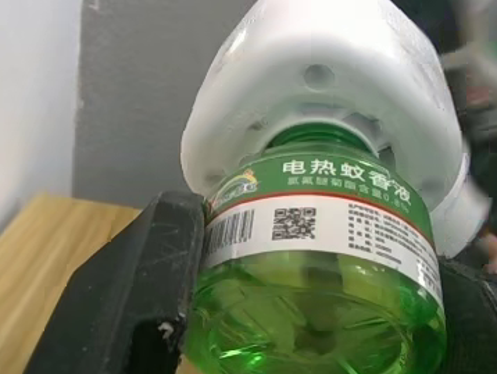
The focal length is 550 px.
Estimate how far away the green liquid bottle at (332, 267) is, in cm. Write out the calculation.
Physical span: about 3.4 cm
Opposite edges: (204, 248), (439, 284)
Span in the image = sqrt((439 - 204)^2 + (284 - 248)^2) = 238 px
Distance = focal length * physical span / span in the image = 550 * 3.4 / 238 = 7.9 cm
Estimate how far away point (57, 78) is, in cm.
54.1
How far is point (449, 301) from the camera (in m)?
0.08
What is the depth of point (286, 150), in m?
0.09
